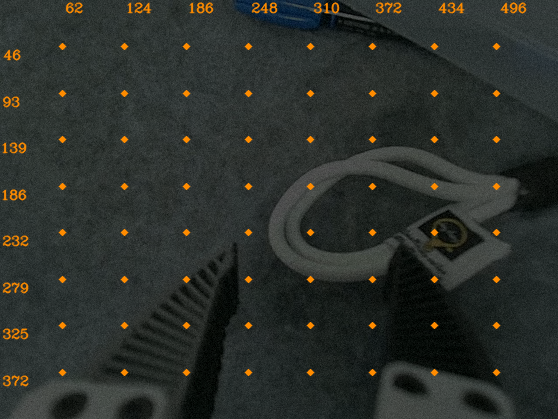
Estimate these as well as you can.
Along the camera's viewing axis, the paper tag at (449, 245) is 6 inches out.
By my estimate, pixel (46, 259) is 7 inches from the camera.
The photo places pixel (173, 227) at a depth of 7 inches.
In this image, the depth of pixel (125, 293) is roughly 7 inches.
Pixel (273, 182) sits 7 inches from the camera.
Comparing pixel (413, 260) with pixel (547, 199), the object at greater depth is pixel (547, 199).
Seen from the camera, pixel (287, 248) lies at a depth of 6 inches.
